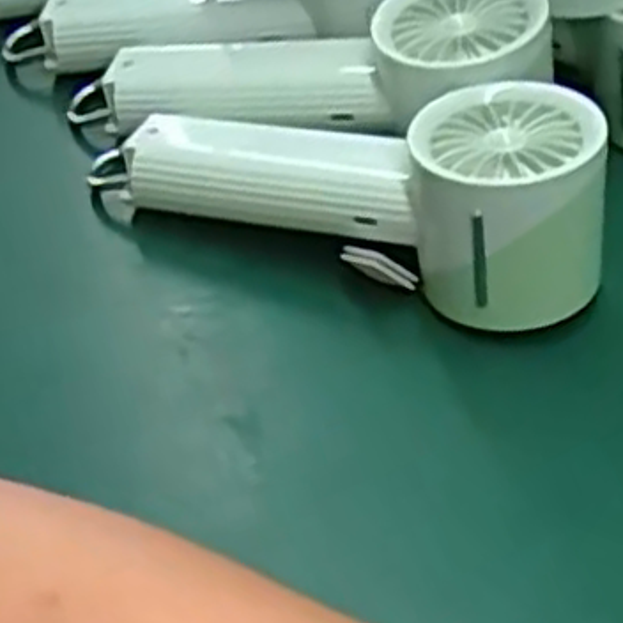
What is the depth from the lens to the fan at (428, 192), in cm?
40.5
